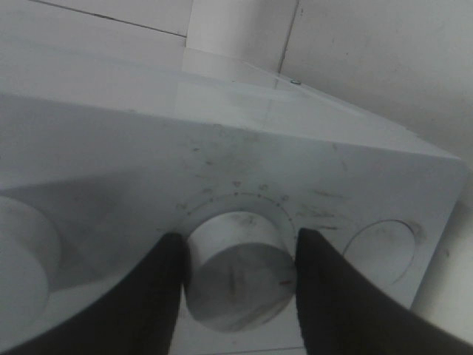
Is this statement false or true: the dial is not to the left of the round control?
True
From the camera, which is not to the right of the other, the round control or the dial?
The round control
